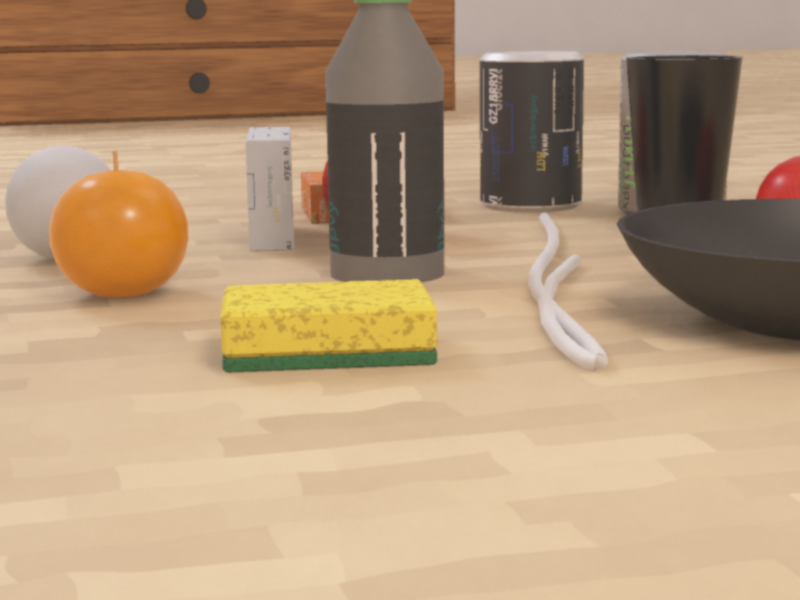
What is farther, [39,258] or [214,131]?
[214,131]

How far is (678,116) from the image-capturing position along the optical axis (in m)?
0.78

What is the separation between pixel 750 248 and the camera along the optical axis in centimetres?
69.3

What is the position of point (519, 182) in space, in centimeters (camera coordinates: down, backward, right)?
(-8.2, -95.8, 8.4)

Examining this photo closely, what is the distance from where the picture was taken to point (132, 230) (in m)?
0.66

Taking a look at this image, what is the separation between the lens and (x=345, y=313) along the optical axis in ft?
1.80

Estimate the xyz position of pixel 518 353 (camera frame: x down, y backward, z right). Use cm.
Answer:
(2.2, -57.5, 5.0)

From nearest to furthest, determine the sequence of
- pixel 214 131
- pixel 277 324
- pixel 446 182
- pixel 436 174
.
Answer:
pixel 277 324 → pixel 436 174 → pixel 446 182 → pixel 214 131

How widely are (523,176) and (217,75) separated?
0.94 meters

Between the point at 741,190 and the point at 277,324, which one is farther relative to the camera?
the point at 741,190

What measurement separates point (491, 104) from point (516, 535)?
61.8 cm

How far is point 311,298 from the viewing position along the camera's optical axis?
0.57 m

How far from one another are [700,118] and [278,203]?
251 millimetres

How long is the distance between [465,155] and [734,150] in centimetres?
26.7

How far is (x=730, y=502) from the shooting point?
400mm

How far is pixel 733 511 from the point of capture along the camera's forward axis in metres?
0.39

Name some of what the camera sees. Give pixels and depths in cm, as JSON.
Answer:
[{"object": "can", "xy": [531, 130], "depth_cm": 94.9}, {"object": "box", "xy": [269, 189], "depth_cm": 81.8}]

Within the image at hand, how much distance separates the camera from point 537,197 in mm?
959
